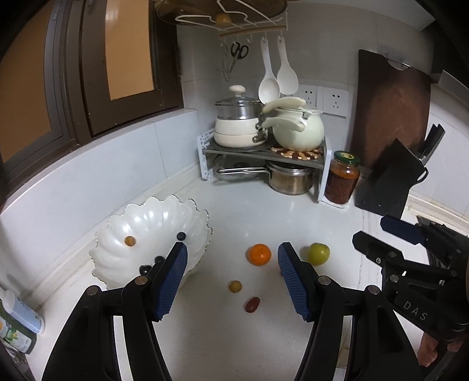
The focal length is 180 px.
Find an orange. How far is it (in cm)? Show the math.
Location: (259, 254)
Edges: (253, 245), (264, 265)
Size in pixels = √((264 - 253)² + (265 - 245)²) = 23 px
Real size ≈ 4.4 cm
Distance from the camera = focal length × real size / size in pixels = 180 × 4.4 / 23 = 34.4 cm
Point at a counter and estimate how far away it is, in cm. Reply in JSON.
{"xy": [234, 337], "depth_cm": 22.5}
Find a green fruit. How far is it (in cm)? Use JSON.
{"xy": [319, 253], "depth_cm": 30.5}
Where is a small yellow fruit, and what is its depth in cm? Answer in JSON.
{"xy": [235, 286], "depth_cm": 29.1}
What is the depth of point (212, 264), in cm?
35.3
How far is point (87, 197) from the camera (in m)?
0.336
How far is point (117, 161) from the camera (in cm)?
39.0
